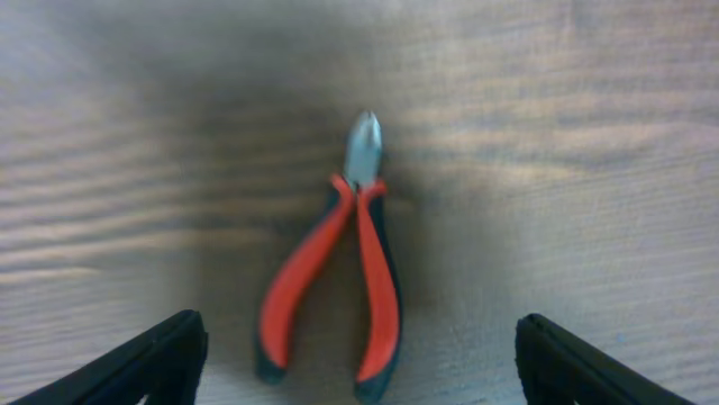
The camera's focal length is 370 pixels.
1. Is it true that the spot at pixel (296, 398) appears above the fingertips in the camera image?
No.
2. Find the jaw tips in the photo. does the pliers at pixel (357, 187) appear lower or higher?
Higher.
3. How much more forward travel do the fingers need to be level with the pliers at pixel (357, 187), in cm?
Approximately 7.0 centimeters.
